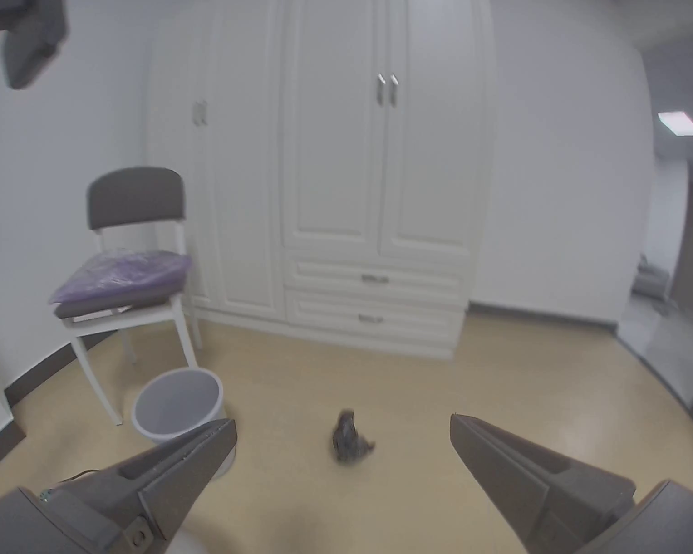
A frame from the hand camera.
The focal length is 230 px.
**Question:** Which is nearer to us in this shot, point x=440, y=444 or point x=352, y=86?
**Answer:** Between point x=440, y=444 and point x=352, y=86, the one closer to the camera is point x=440, y=444.

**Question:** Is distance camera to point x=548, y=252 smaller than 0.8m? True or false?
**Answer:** False

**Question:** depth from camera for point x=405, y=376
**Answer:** Along the camera's viewing axis, point x=405, y=376 is 0.894m out.

